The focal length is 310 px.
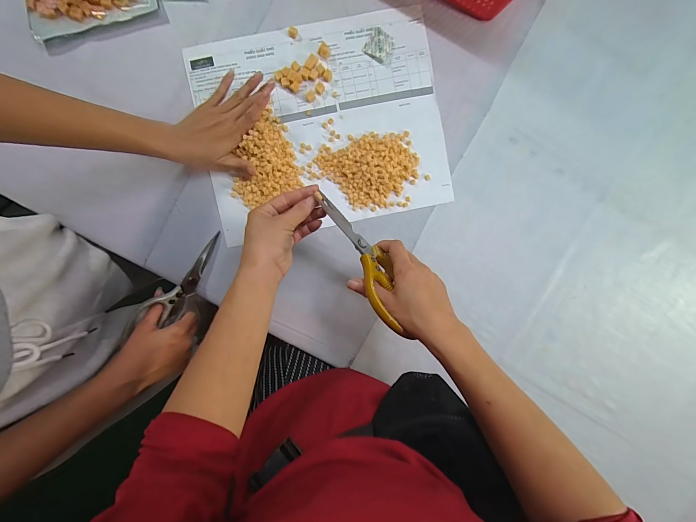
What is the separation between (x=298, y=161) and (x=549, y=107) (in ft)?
1.30

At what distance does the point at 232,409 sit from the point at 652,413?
66.7 centimetres

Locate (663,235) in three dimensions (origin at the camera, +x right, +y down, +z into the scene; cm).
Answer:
(50.7, -4.2, 49.5)

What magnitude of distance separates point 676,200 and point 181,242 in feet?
2.59

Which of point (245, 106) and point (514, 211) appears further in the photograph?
point (514, 211)

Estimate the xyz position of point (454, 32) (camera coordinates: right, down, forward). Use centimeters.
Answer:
(16.1, -34.4, 46.4)

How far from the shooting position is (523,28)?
46.6 cm

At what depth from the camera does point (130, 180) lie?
0.47 meters

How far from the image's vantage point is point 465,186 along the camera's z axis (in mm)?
474

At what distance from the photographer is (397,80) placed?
462 millimetres

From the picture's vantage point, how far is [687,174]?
0.49m

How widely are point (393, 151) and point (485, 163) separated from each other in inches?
5.70

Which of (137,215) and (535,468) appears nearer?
(535,468)

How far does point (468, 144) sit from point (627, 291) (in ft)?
1.17

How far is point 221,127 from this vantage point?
0.42m

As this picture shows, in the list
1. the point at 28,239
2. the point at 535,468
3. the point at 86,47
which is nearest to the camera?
the point at 535,468

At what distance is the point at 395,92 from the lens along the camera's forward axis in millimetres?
463

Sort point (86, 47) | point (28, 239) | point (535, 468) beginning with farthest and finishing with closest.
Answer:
1. point (86, 47)
2. point (28, 239)
3. point (535, 468)

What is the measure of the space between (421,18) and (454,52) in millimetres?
70

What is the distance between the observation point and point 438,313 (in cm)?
31.3

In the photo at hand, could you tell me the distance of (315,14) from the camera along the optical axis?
455mm

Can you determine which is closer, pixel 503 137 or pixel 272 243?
pixel 272 243

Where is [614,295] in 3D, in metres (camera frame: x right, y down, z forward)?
(0.435, 0.056, 0.501)
